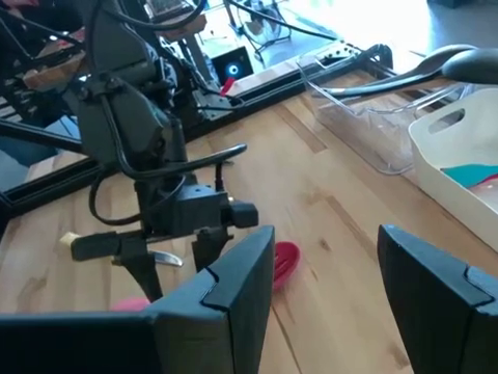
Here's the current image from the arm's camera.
**If this photo were cropped to just its right half, would most of the blue-handled utensil @ (470, 175) survive the crop?**
yes

**Is more or less of the blue-handled utensil @ (470, 175) found on the photo's right half than on its left half?**
more

